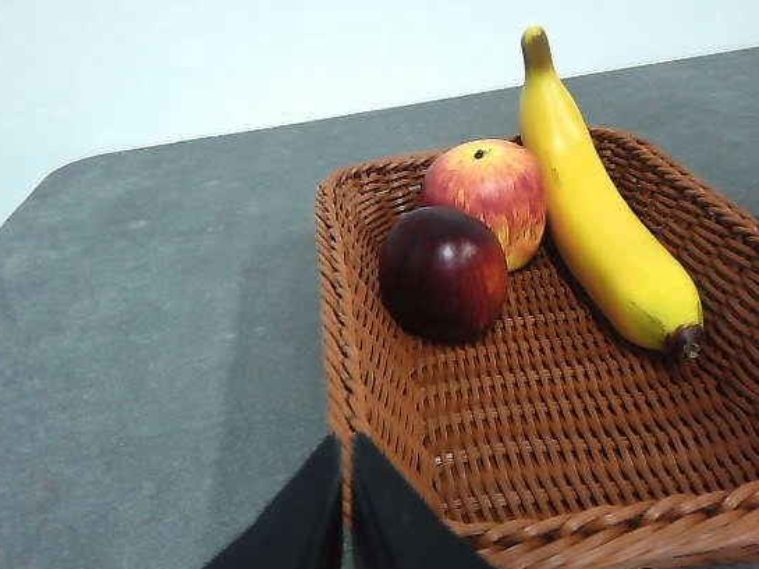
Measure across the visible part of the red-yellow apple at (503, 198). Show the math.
True size ~ 6.8 cm
Edge pixels: (443, 154), (543, 228)
Apparent size = sqrt((543 - 443)**2 + (228 - 154)**2) = 124 px
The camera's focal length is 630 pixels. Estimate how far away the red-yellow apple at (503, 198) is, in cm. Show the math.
Distance = focal length * true size / apparent size = 630 * 6.8 / 124 = 34.5 cm
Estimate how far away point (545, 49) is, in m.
0.347
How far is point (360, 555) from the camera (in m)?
0.107
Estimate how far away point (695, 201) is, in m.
0.309
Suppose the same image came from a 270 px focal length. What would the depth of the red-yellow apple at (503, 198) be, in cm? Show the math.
Distance = focal length * true size / apparent size = 270 * 6.8 / 124 = 14.8 cm
